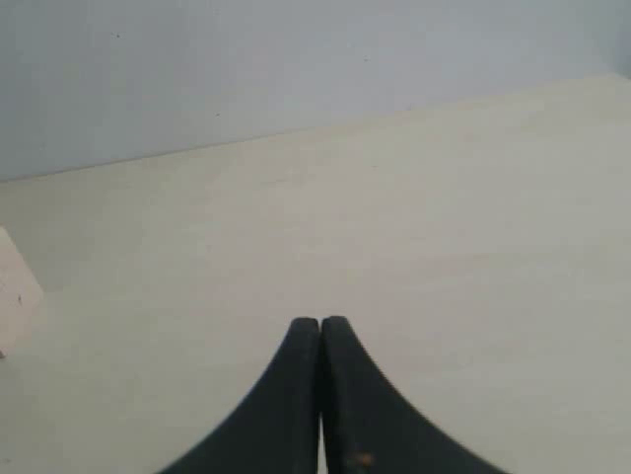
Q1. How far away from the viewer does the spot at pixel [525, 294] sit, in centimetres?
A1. That's 36.8 centimetres.

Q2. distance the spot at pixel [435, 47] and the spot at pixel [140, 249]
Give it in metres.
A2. About 0.449 metres, straight-line.

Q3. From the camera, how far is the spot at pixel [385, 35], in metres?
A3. Its depth is about 0.635 metres.

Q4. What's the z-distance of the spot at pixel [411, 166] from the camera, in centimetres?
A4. Roughly 55.9 centimetres.

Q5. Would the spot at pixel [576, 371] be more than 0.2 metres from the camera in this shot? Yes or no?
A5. Yes.

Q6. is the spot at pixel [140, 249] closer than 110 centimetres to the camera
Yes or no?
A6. Yes.

